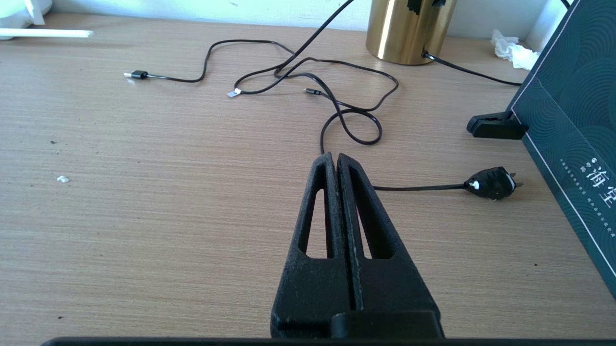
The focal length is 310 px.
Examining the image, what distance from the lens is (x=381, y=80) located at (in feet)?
1.486

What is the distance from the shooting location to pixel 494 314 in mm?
236

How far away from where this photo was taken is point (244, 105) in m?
0.398

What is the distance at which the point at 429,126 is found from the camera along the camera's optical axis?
38.5 cm

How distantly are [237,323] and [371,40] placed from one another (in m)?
0.447

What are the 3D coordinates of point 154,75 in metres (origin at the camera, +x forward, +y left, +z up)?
(0.435, 0.216, 0.137)

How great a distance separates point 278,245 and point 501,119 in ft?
1.001

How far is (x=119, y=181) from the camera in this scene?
30.9cm

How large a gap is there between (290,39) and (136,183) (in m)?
0.353

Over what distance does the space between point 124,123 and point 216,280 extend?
241 millimetres

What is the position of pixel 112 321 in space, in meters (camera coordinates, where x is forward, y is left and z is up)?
(0.222, 0.141, -0.107)

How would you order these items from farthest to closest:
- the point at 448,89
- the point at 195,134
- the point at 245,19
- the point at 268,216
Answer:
the point at 245,19 → the point at 448,89 → the point at 195,134 → the point at 268,216

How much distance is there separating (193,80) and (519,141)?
1.401 ft

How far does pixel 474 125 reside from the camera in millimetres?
369

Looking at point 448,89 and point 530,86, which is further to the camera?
point 448,89

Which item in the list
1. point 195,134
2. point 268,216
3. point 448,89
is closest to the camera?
point 268,216

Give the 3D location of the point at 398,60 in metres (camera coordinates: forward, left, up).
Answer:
(0.479, -0.138, 0.174)

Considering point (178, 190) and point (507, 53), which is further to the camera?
point (507, 53)

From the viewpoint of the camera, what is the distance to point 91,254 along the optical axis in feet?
0.840

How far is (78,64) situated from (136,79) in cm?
10.6

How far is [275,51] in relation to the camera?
0.498 meters

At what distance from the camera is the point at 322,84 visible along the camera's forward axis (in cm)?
42.5

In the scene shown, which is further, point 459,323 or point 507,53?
point 507,53
